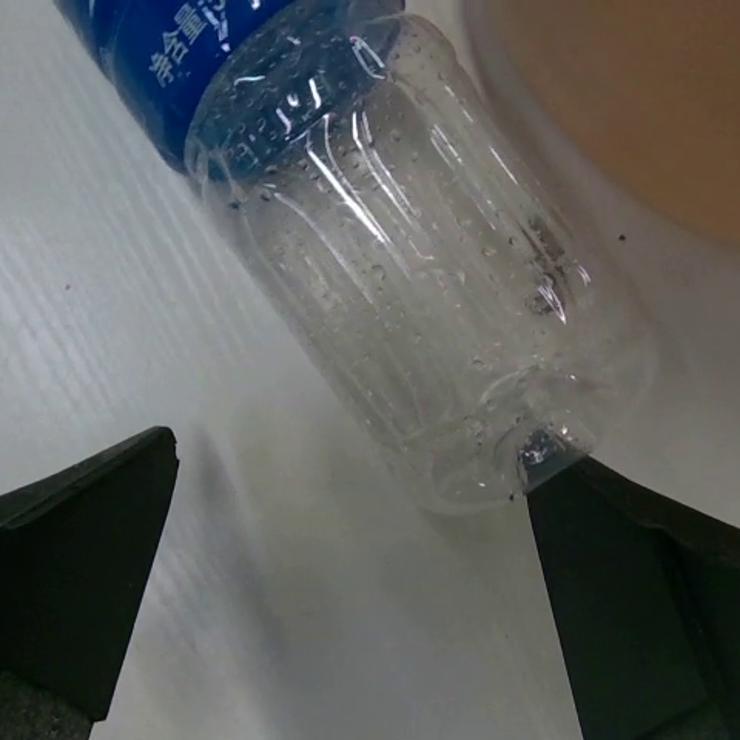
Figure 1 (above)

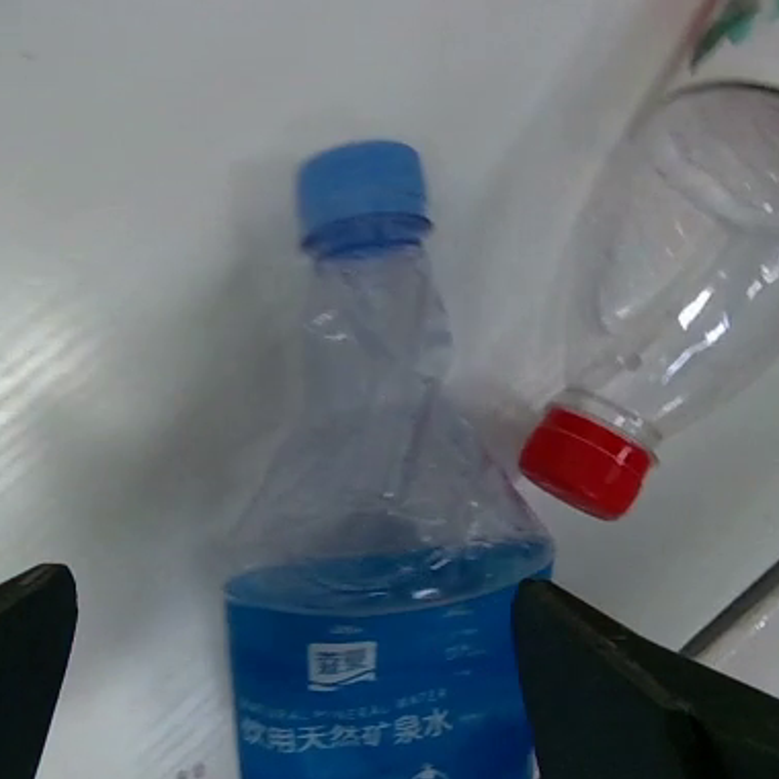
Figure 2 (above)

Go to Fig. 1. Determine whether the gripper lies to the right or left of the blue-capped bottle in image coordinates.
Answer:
left
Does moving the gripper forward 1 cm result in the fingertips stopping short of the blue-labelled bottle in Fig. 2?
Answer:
yep
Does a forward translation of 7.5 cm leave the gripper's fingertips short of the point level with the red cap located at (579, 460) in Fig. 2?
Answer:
nope
